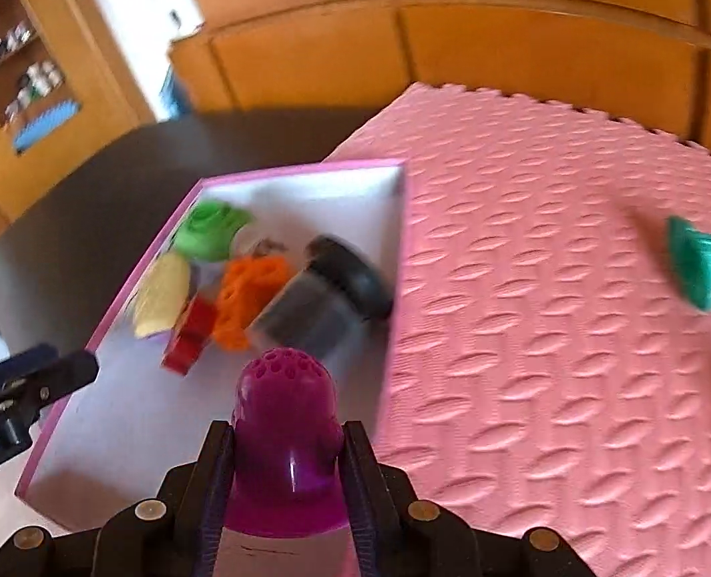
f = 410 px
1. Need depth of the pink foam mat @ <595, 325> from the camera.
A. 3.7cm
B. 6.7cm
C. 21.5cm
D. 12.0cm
C
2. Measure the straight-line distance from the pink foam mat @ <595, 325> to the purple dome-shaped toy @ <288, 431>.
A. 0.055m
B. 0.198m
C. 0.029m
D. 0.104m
B
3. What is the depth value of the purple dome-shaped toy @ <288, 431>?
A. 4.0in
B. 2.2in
A
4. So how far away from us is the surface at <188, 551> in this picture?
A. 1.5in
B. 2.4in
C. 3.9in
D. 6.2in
B
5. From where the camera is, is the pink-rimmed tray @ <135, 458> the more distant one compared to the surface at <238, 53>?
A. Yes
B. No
B
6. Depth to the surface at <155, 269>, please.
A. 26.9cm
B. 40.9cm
A
